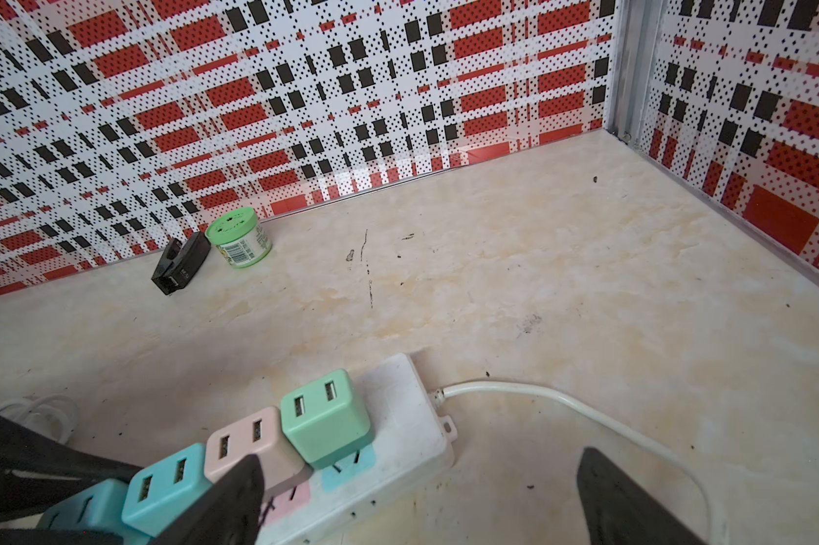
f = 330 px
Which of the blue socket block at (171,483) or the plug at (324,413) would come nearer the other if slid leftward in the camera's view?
the plug
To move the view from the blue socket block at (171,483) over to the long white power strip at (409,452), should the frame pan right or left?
right
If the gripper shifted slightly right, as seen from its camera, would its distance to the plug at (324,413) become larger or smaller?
larger
